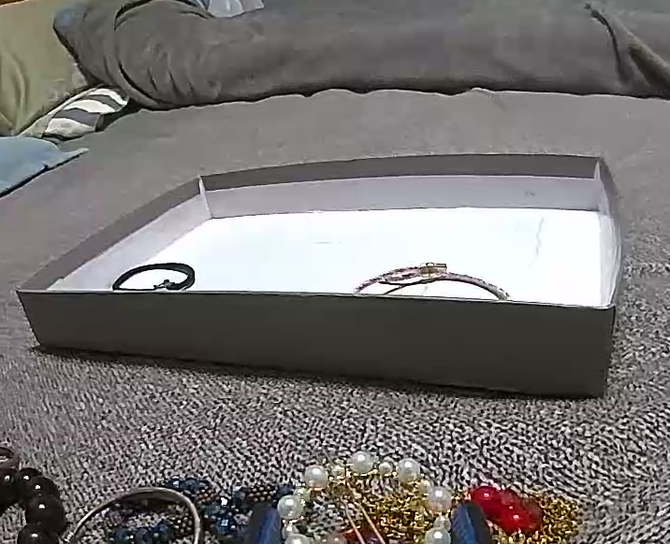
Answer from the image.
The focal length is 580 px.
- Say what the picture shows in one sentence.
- An open, shallow box with two loop-shaped pieces inside rests on grey fabric, with assorted beaded and metallic jewelry in the foreground.
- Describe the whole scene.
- A shallow, open box with a white inside sits on a grey woven fabric surface, holding a dark loop on the left and a thin gold-toned bracelet on the right. In front of it lies a row of jewelry, including dark beads, a silver-toned band, blue beads, white pearl-like beads and red beads with gold-toned pieces. Behind the box are a bunched grey cloth and some cushions or fabric at the left.
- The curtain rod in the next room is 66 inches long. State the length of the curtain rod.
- 66 inches
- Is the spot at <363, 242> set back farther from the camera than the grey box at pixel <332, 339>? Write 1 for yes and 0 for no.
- 1
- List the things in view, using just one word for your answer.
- Jewelry
